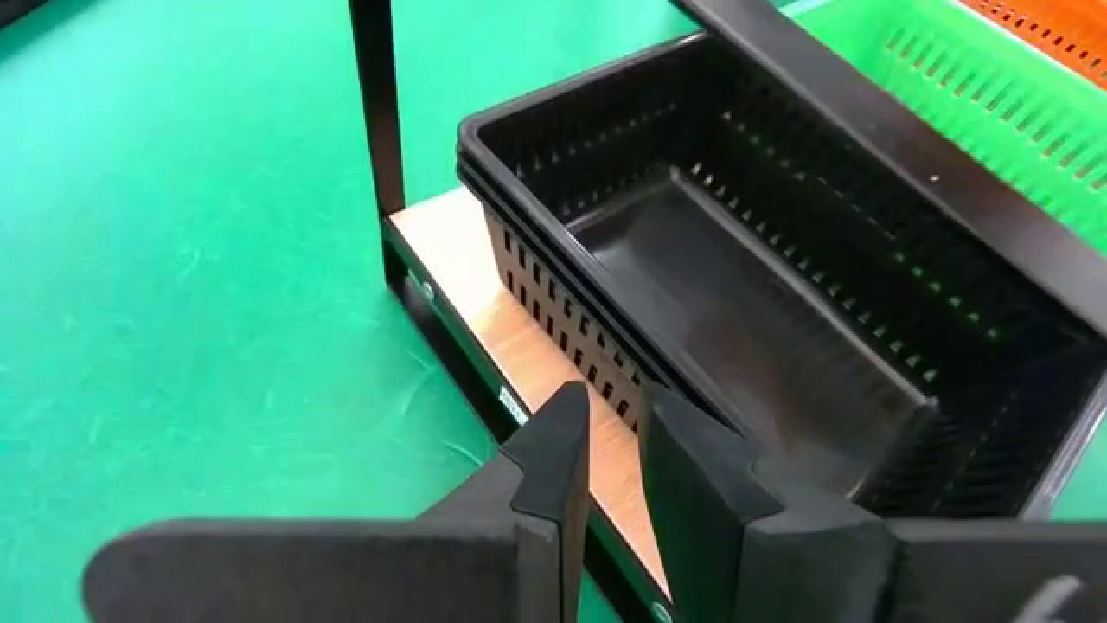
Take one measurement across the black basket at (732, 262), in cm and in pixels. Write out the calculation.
Real size ≈ 14.6 cm
Edge pixels: (515, 102), (1026, 505)
Apparent size = √((1026 − 515)² + (505 − 102)²) = 651 px
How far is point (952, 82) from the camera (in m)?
0.226
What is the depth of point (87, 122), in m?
0.258
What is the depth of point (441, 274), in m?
0.181
